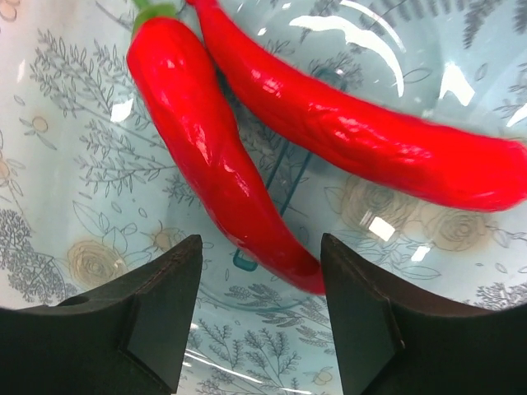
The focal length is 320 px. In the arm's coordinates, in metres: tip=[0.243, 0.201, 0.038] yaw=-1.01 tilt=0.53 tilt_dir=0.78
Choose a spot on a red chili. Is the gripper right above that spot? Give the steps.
Red chili: pixel (170, 66)
Spot straight below the gripper: (260, 242)
Gap right in the image ~ -0.030 m
Gap up in the image ~ 0.074 m
Image right, in the arm's axes = (cos(yaw), sin(yaw)) = (cos(-1.01), sin(-1.01)) = (0.532, -0.847)
Image up, in the arm's axes = (-sin(yaw), cos(yaw)) = (0.847, 0.532)
Move = gap right * image right + gap up * image up = -0.030 * (0.532, -0.847) + 0.074 * (0.847, 0.532) = (0.047, 0.065) m
Goal = tip + move = (0.243, 0.201) + (0.047, 0.065) = (0.290, 0.266) m
Length of the move = sqrt(0.047**2 + 0.065**2) = 0.080 m
Lined up (within 0.02 m)? 0.080 >= 0.02, so no
